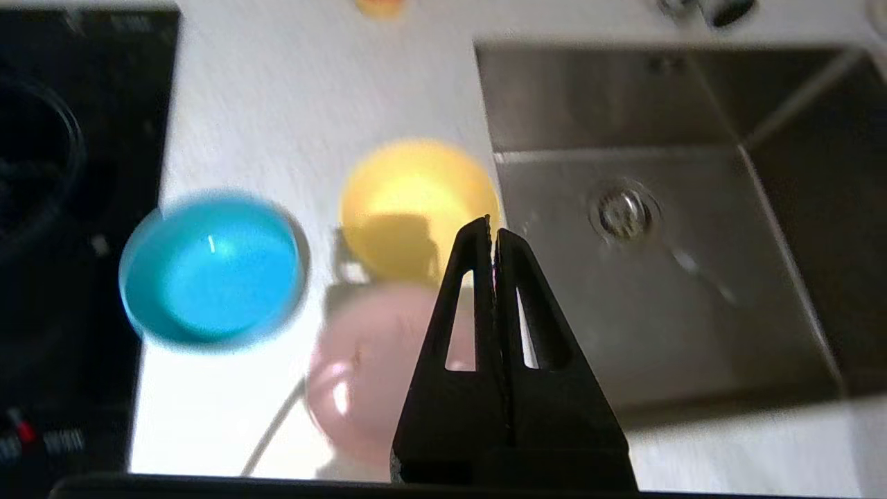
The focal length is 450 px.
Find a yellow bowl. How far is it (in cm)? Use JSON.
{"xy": [415, 204], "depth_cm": 39.1}
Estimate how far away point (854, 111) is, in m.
0.593
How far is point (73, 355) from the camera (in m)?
0.321
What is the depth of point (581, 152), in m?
0.696
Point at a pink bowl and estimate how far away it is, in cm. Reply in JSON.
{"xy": [373, 367], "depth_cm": 34.3}
